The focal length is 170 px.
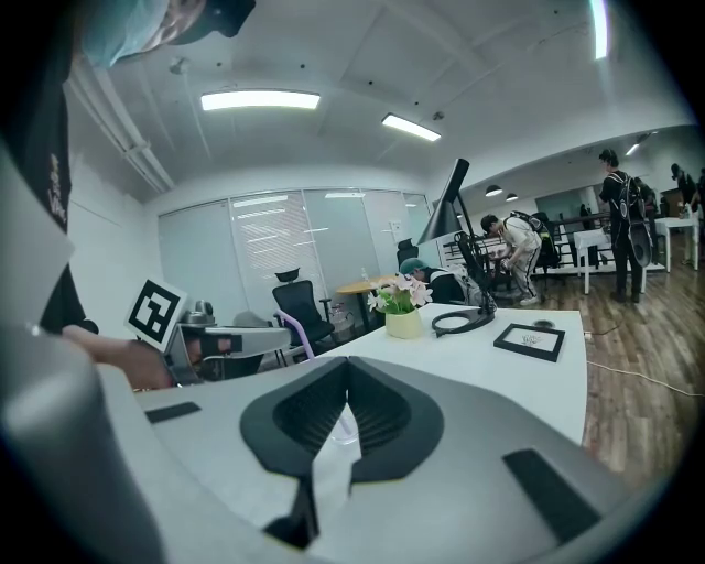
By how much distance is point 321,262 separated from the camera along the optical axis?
8.270 ft

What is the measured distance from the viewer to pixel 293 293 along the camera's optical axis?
208.9 cm

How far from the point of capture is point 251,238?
2.10 metres

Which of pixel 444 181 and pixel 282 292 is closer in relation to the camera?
pixel 282 292

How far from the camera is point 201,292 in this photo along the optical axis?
175.7 cm

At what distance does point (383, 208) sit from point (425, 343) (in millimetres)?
3137

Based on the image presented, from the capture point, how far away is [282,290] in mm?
2054

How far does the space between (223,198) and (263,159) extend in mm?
912

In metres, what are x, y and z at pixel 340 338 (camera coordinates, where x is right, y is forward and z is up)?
(-0.133, 2.005, -0.745)

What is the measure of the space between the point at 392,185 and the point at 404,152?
3.890 ft

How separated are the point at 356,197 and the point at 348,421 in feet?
10.32

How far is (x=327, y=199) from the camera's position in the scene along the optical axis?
261.5 centimetres

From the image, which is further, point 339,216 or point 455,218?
point 339,216

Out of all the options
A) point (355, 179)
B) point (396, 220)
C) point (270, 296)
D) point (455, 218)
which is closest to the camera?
point (455, 218)

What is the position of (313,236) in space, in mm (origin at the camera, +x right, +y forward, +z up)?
(-588, 2486, 659)

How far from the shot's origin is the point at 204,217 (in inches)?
70.52

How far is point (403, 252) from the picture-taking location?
2706mm

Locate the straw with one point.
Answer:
(304, 339)
